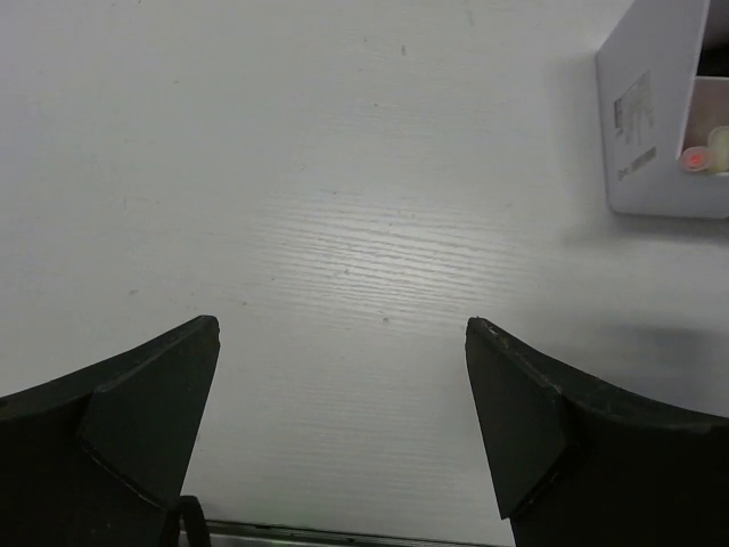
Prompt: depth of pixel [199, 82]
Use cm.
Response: Looks like 33.3cm.

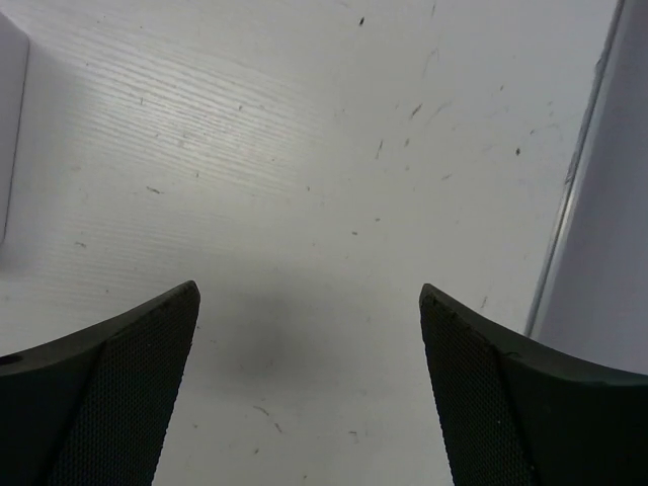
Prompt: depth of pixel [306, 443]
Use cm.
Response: Looks like 33.2cm.

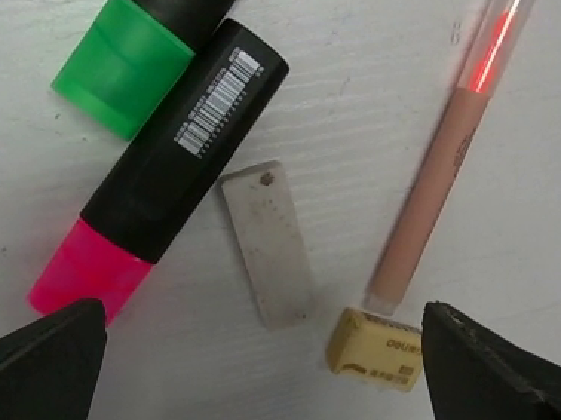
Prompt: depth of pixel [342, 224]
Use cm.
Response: Looks like 20.1cm.

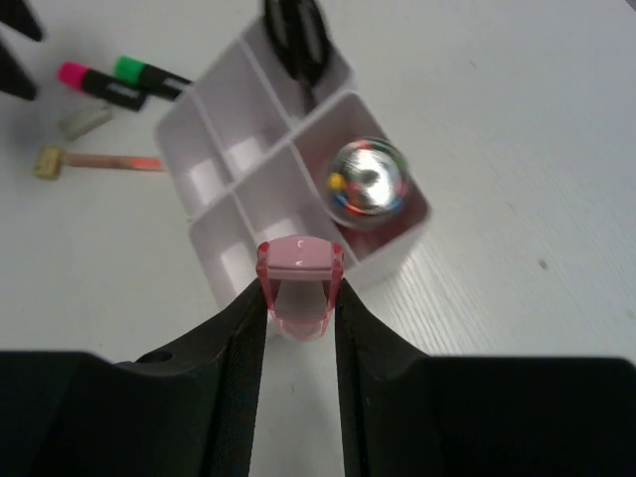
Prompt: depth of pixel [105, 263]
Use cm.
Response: Looks like 36.6cm.

